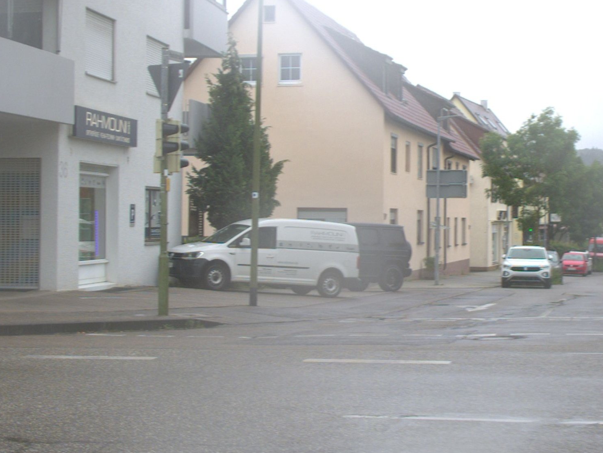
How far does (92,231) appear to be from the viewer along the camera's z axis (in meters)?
27.8

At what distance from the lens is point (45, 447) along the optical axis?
8.97 meters

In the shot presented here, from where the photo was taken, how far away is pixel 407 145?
5453 centimetres

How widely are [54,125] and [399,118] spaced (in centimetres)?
2702

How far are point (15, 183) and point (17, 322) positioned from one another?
27.3 ft

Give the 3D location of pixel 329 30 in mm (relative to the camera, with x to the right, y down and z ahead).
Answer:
(1047, -7261, 52228)

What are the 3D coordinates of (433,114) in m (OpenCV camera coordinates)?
(5.85, -4.91, 62.15)

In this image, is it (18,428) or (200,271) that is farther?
(200,271)

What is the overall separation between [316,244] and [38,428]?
23962 mm

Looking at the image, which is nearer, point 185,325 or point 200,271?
point 185,325

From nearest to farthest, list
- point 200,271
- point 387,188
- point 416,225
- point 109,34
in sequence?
point 109,34, point 200,271, point 387,188, point 416,225

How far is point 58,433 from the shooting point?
9533 mm

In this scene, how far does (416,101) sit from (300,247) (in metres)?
27.6

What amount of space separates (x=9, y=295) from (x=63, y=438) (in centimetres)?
1578

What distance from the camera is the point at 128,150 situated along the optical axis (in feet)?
98.8

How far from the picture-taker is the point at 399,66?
55952 millimetres

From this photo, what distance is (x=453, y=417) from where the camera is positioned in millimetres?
10142

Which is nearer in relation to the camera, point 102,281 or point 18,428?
point 18,428

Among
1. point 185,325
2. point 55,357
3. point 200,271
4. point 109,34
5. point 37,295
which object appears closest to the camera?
point 55,357

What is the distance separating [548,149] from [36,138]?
1576 inches

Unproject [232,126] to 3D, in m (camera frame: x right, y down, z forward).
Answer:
(-1.76, -2.53, 35.84)

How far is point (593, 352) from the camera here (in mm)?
14465

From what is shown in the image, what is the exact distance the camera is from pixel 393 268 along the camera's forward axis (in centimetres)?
4067
